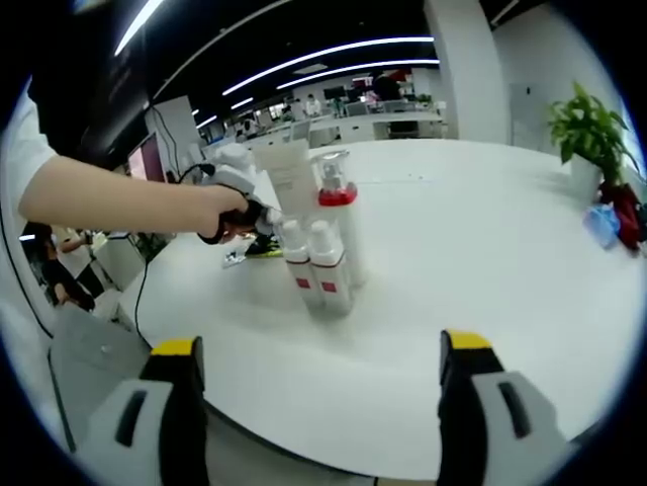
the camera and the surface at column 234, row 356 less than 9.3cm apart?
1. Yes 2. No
2
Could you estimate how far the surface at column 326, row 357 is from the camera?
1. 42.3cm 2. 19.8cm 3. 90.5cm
2
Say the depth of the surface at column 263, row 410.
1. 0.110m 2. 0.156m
2
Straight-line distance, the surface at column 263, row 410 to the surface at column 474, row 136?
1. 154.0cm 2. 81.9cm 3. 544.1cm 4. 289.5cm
4
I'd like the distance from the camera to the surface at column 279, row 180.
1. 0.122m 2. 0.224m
2
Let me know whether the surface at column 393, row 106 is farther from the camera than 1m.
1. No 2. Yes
2
